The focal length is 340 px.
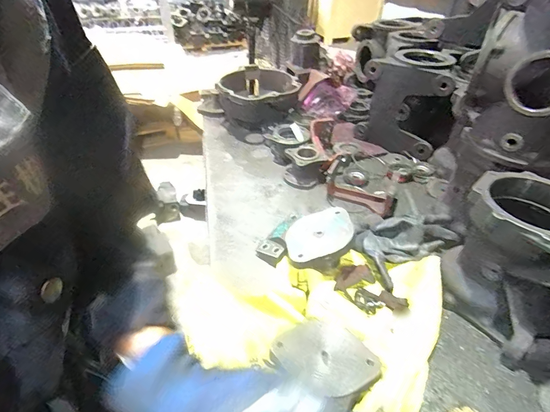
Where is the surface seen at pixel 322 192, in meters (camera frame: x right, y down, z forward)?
(0.126, -0.037, 0.903)

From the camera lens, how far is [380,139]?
3.588ft

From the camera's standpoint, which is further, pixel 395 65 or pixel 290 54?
pixel 290 54

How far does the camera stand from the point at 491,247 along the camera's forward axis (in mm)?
552

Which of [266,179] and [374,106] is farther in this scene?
[374,106]

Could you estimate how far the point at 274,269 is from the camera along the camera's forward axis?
2.297ft

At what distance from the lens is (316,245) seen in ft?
2.11

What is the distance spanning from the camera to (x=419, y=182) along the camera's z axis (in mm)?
959

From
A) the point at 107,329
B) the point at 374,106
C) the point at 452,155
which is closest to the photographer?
the point at 107,329

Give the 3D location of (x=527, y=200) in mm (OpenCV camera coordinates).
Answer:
(433, -10, 594)

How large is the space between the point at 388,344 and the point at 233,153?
27.94 inches

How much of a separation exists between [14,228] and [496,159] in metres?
0.70

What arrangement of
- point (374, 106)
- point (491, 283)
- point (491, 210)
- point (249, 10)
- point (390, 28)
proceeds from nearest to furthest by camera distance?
point (491, 210) → point (491, 283) → point (374, 106) → point (390, 28) → point (249, 10)

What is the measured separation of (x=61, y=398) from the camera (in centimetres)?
33.5

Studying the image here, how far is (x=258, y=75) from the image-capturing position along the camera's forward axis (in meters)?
1.29

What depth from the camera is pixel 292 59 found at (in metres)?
1.29

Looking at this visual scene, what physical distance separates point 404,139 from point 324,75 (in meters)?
0.36

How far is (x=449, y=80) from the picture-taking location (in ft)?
2.92

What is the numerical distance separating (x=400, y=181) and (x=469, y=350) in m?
0.48

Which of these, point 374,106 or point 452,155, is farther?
point 374,106

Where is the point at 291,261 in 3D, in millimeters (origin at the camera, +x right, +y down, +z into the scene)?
(33, 115, 696)

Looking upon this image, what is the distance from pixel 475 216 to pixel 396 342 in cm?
24.3

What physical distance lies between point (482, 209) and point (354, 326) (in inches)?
10.99
